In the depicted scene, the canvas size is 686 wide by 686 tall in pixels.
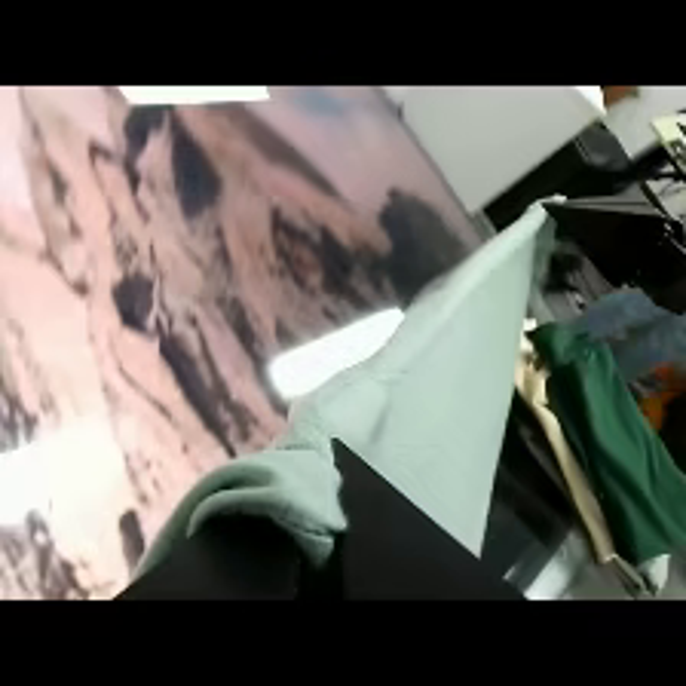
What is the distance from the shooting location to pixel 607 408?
998 millimetres

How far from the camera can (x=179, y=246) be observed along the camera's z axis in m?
0.777

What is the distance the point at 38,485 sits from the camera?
0.556m

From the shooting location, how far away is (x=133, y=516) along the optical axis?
59.4 cm

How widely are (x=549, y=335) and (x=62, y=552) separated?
71.0 centimetres

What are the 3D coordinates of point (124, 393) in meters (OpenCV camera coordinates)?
(-0.171, 0.034, 0.643)

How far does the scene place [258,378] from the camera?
76.2cm

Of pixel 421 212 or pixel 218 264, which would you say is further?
pixel 421 212

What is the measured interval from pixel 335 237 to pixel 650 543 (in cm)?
58.1

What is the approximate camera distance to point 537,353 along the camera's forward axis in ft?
3.342

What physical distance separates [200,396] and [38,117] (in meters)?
0.323

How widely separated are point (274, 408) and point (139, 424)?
16.1 centimetres

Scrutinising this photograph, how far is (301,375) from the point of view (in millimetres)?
805

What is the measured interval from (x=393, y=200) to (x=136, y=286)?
1.680 ft

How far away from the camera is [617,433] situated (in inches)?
38.88

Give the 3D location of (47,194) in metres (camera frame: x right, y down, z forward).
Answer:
(-0.257, -0.152, 0.695)

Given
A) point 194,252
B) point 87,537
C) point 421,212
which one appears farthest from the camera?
point 421,212

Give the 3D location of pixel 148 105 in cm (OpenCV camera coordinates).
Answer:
(-19.7, -28.7, 84.5)

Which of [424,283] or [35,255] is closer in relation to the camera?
[35,255]

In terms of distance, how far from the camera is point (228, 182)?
87.5 centimetres

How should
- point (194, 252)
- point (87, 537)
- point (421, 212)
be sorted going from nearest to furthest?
point (87, 537) → point (194, 252) → point (421, 212)

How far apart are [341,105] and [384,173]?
12.5cm

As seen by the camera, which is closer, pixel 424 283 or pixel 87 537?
pixel 87 537
